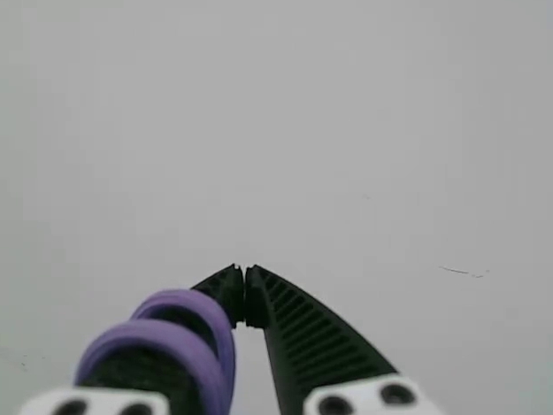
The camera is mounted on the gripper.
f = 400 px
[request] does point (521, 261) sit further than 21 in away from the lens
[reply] No
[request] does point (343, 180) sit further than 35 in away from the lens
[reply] No
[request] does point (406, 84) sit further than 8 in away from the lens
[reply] Yes
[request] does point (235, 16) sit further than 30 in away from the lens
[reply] No
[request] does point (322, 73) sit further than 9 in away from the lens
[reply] Yes
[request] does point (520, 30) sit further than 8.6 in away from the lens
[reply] Yes
